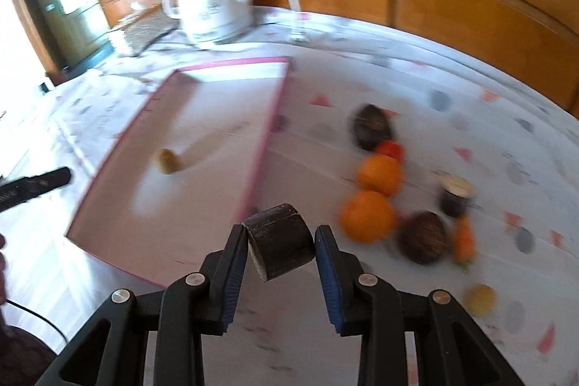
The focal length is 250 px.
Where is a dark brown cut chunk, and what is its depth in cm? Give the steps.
Pixel: (280, 241)
Edge pixels: (267, 209), (291, 270)
Size in the image = √((291 - 267)² + (270 - 209)²) = 66 px
True size ≈ 3.2 cm
Distance from the camera = focal length · true size / size in the image = 250 · 3.2 / 66 = 12.1 cm
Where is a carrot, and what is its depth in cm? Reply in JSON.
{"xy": [465, 239], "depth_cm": 15.8}
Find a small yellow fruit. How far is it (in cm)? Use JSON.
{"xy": [168, 160], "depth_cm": 24.5}
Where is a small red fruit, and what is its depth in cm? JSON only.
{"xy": [390, 149], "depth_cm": 21.7}
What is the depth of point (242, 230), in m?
0.11
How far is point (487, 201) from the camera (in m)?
0.19
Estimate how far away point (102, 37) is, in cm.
298.4
